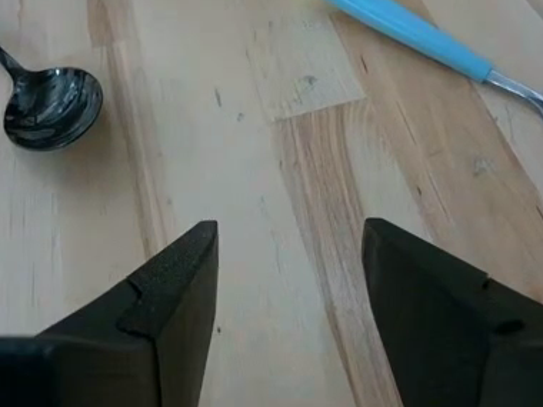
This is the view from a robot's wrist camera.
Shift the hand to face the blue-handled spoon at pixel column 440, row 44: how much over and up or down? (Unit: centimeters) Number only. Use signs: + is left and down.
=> (-6.9, -3.4)
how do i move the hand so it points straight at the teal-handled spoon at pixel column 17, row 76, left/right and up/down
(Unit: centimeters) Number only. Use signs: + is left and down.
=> (+11.4, -1.9)
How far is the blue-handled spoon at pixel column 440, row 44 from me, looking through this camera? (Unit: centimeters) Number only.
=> 19.1
